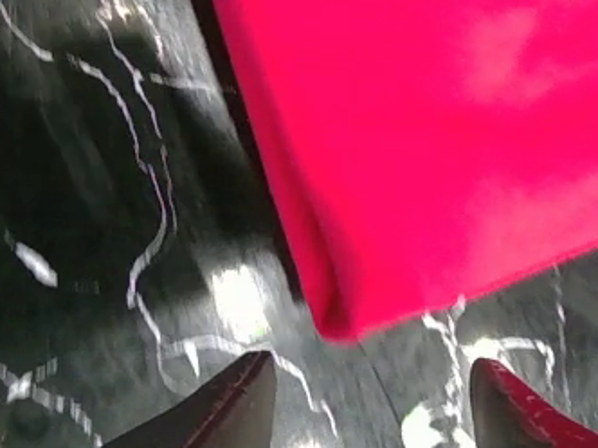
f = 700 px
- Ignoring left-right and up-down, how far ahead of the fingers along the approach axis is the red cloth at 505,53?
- Close to 2.1 inches.
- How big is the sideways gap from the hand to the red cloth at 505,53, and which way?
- That's 1.1 inches right.
